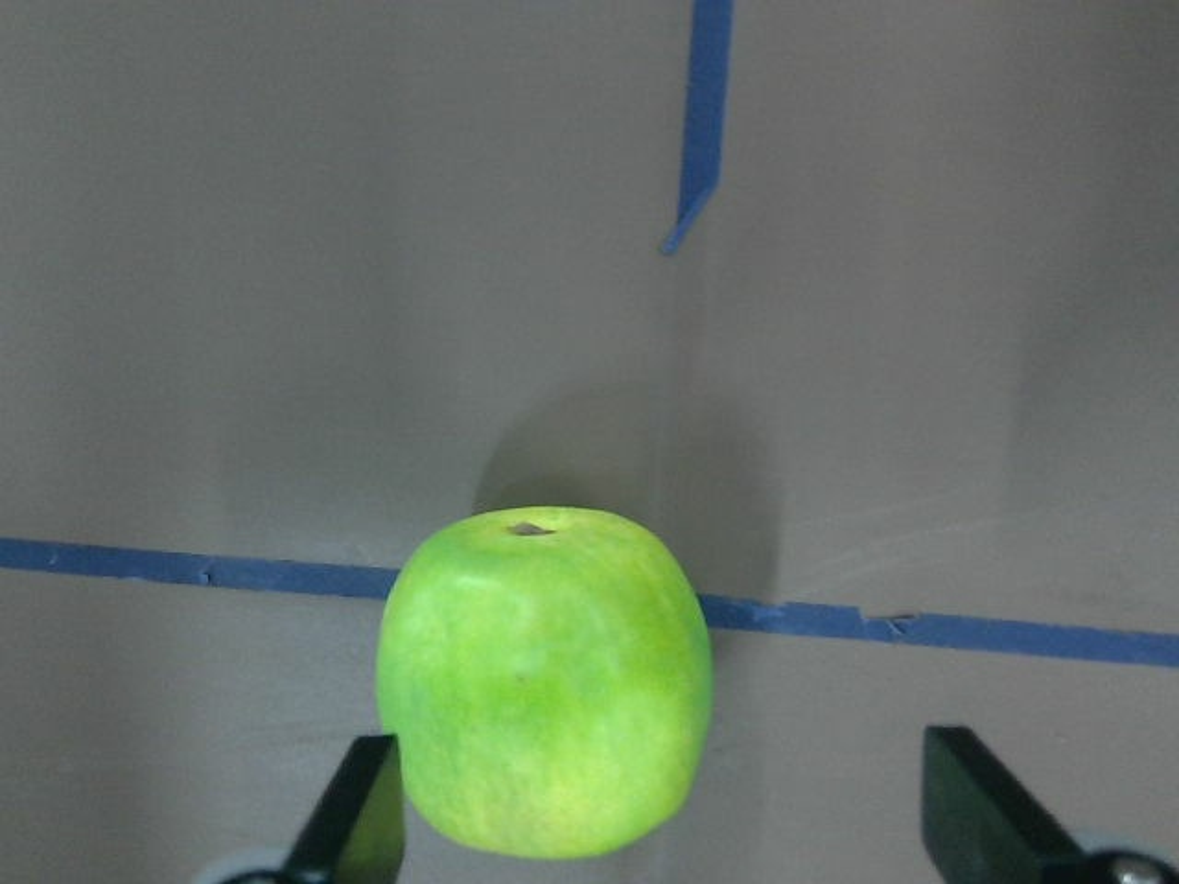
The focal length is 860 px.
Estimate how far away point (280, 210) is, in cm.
23.0
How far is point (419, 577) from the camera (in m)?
0.198
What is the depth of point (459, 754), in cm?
17.9
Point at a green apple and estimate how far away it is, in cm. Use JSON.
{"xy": [546, 658], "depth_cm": 17.6}
